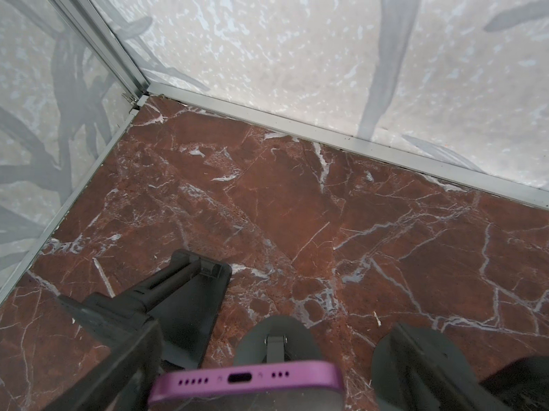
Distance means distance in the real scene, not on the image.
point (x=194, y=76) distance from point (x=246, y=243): 0.26 m
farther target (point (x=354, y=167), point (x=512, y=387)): point (x=354, y=167)
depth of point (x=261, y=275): 0.25 m
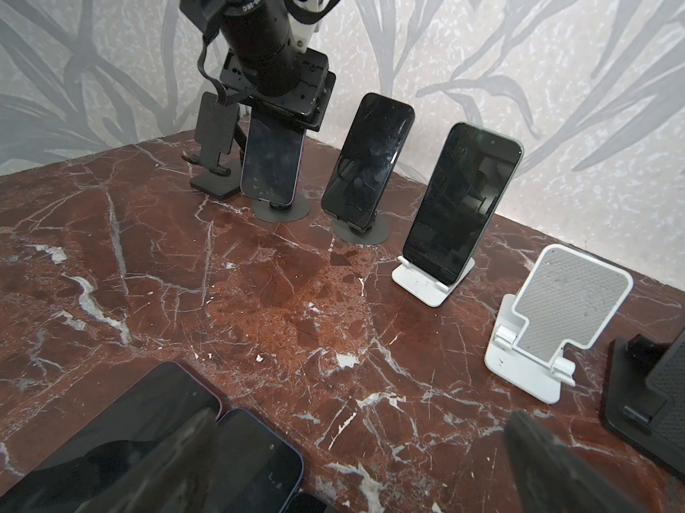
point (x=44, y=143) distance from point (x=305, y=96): 0.52 m
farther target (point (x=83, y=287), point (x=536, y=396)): point (x=83, y=287)
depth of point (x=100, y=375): 0.24 m
